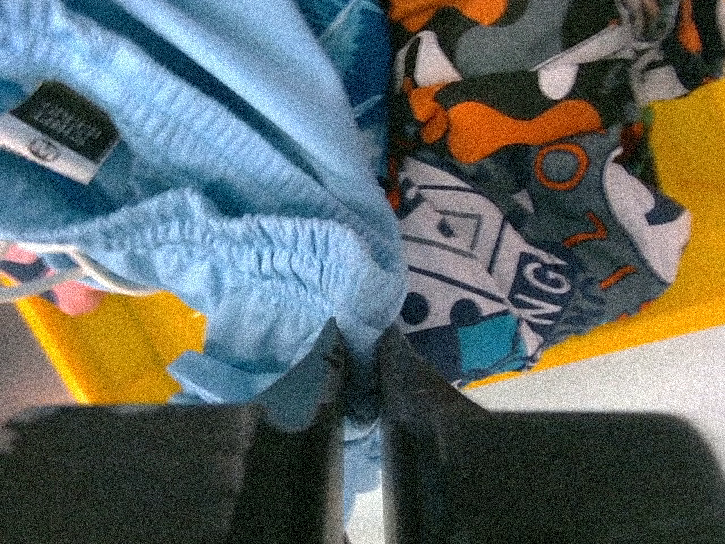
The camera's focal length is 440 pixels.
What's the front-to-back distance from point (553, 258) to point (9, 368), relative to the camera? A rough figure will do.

My estimate is 9 inches.

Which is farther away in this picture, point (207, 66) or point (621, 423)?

Point (207, 66), it's more distant.

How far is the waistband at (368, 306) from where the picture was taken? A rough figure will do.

Around 5 inches.

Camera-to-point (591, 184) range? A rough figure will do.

It's about 6 inches away.

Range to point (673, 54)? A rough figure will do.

6 inches from the camera.

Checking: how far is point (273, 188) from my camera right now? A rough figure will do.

Close to 6 inches.

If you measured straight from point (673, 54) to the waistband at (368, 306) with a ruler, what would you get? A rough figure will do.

Somewhere around 5 inches.

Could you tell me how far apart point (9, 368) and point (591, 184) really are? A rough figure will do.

They're about 18 inches apart.

